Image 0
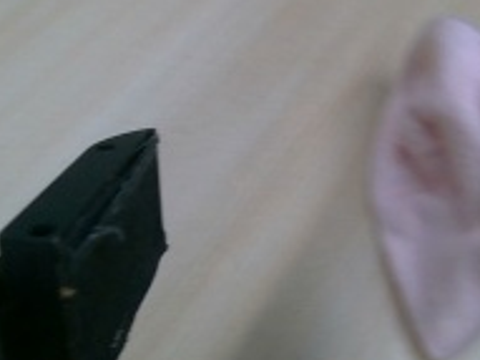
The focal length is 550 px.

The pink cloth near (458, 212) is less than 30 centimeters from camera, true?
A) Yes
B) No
A) Yes
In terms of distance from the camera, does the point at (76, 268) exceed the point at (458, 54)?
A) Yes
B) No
B) No
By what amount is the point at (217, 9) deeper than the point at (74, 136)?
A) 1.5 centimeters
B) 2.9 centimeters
B) 2.9 centimeters
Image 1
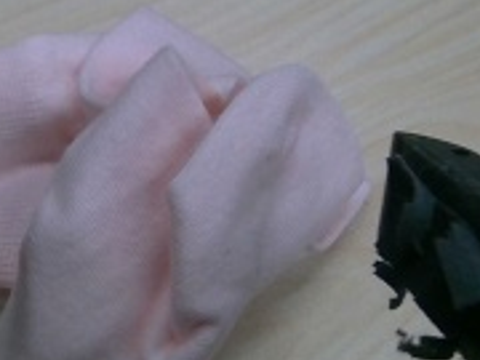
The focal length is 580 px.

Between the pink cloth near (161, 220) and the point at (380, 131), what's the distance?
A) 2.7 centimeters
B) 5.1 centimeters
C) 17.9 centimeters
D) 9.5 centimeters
D) 9.5 centimeters
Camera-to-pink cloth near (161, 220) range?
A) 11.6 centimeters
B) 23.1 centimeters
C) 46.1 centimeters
A) 11.6 centimeters
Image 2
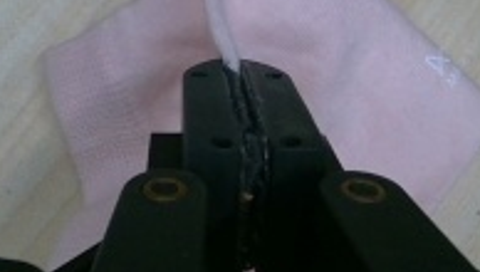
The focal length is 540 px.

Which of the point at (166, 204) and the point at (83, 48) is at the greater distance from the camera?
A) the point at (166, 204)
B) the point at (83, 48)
B) the point at (83, 48)
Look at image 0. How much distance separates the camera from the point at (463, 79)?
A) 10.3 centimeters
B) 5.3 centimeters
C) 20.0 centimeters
C) 20.0 centimeters
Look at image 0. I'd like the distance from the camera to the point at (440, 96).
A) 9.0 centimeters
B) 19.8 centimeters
B) 19.8 centimeters
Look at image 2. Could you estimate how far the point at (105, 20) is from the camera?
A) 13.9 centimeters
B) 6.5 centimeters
A) 13.9 centimeters
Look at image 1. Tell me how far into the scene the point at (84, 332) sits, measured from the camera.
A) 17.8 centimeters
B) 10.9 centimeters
B) 10.9 centimeters
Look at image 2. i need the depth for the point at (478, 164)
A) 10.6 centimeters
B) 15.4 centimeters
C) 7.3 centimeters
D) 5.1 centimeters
B) 15.4 centimeters
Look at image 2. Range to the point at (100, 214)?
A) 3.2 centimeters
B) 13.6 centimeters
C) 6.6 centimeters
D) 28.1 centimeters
B) 13.6 centimeters
